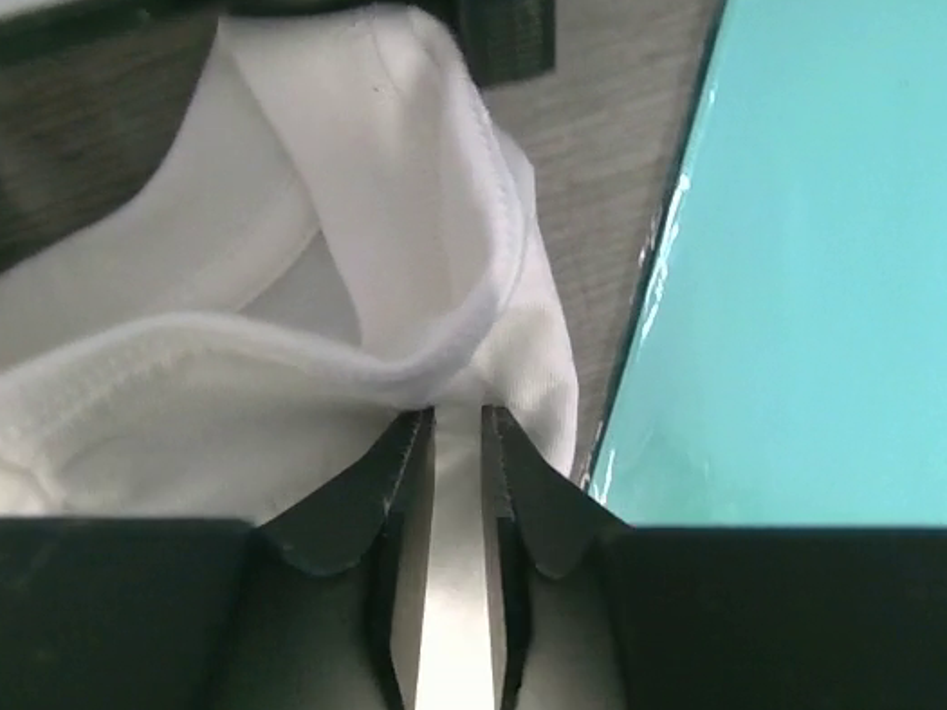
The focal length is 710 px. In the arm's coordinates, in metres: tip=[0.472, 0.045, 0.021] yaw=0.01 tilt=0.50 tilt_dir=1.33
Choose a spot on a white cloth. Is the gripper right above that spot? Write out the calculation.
White cloth: at (325, 265)
Going straight down, the gripper lands at: (450, 410)
Error right in the picture ≈ -0.024 m
Error up in the picture ≈ 0.036 m
Picture right, in the arm's axes = (cos(yaw), sin(yaw)) = (cos(0.01), sin(0.01)) = (1.000, 0.010)
Picture up, in the arm's axes = (-sin(yaw), cos(yaw)) = (-0.010, 1.000)
Move = error right × picture right + error up × picture up = -0.024 × (1.000, 0.010) + 0.036 × (-0.010, 1.000) = (-0.024, 0.036) m
Goal = tip + move = (0.472, 0.045) + (-0.024, 0.036) = (0.448, 0.081) m
Length of the move = √((-0.024)² + 0.036²) = 0.043 m
Lined up (within 0.02 m)? 0.043 ≥ 0.02, so no
